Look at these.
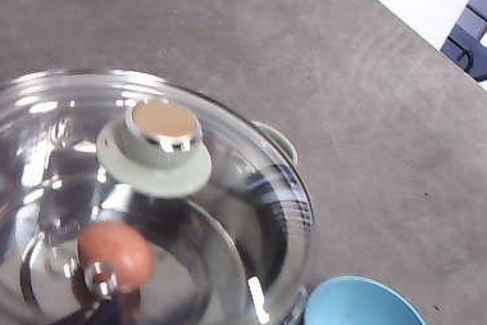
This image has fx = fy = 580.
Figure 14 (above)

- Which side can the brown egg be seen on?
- Left.
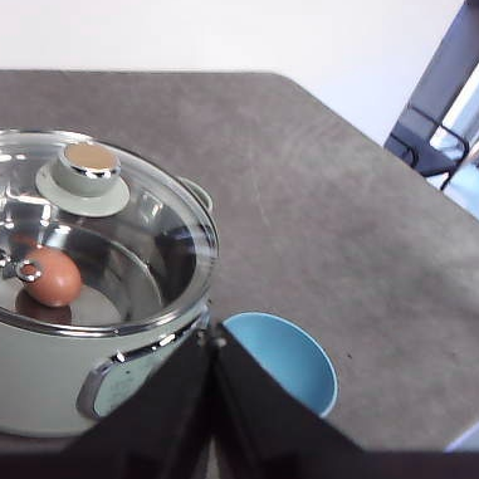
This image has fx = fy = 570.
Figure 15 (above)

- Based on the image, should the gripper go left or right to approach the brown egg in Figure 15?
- Left.
